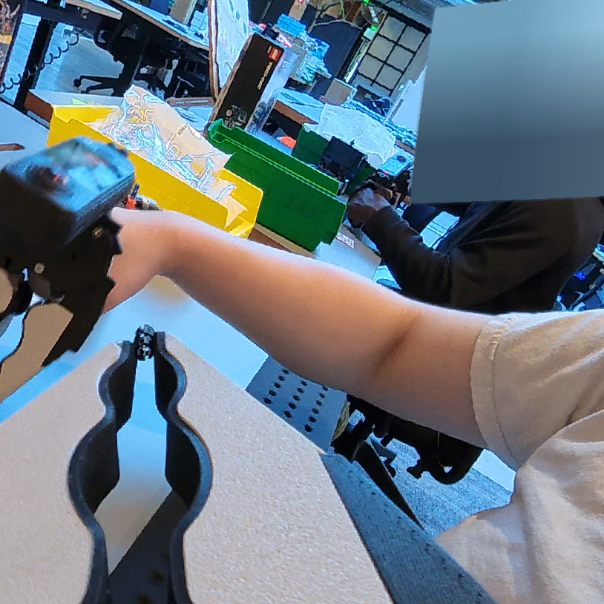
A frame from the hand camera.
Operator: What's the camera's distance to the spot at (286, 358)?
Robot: around 518 millimetres
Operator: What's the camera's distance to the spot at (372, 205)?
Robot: around 1543 millimetres
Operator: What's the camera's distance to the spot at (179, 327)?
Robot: around 677 millimetres
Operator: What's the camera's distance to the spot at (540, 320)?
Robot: around 474 millimetres
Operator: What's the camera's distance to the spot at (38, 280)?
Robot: around 360 millimetres
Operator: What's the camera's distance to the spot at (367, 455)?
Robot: around 1867 millimetres
